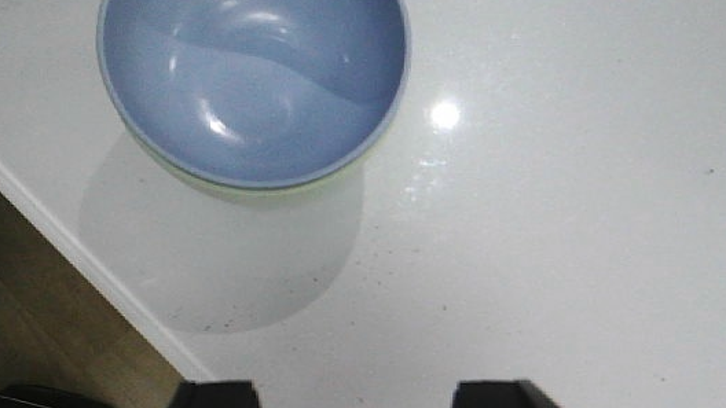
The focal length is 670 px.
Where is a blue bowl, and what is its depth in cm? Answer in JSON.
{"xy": [252, 52], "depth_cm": 33.9}
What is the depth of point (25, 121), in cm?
34.9
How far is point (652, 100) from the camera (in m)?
0.364
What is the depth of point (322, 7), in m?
0.335
